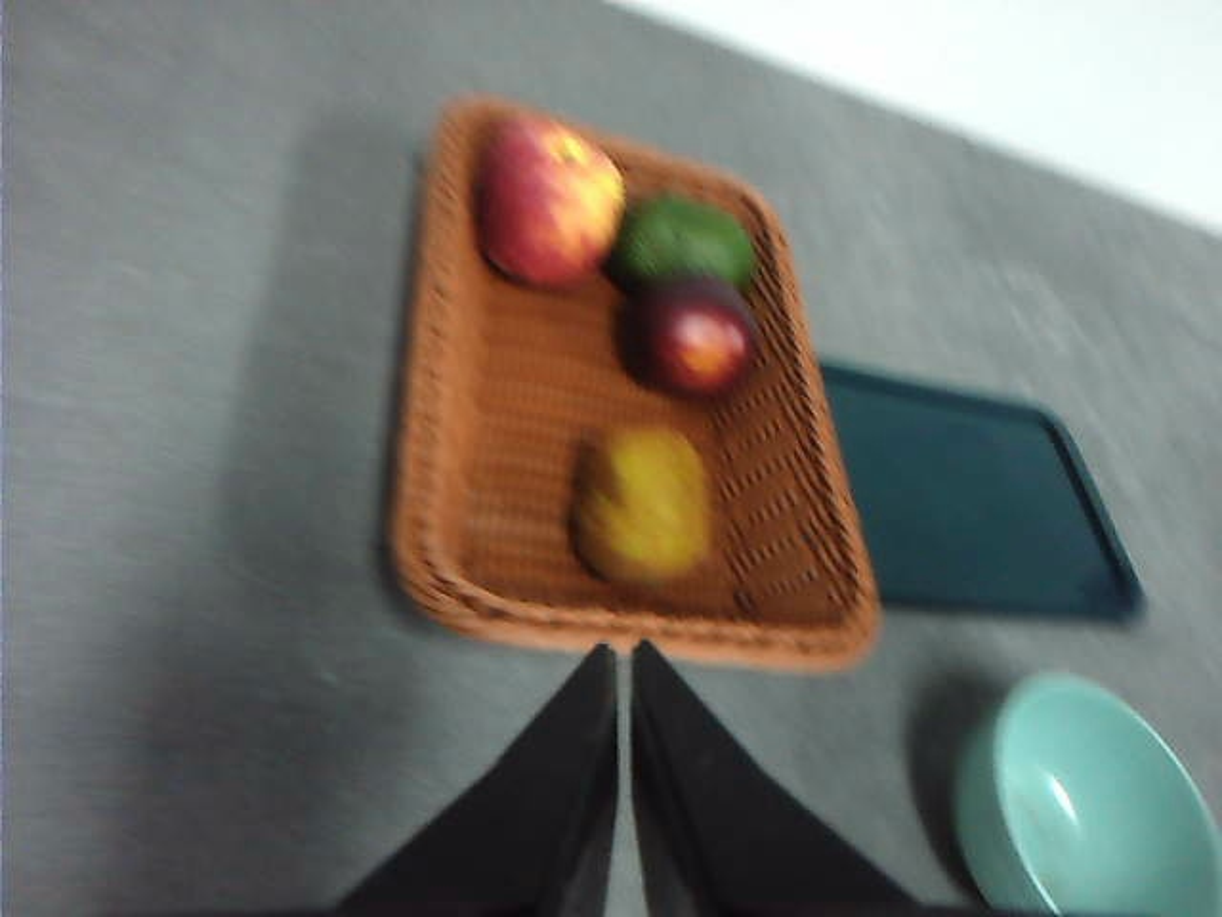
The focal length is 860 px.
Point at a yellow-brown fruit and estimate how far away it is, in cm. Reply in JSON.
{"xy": [644, 501], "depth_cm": 34.2}
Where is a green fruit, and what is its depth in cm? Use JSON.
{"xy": [682, 241], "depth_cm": 44.4}
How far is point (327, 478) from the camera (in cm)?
35.5
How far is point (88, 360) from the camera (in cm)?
34.1
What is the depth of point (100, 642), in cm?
28.9
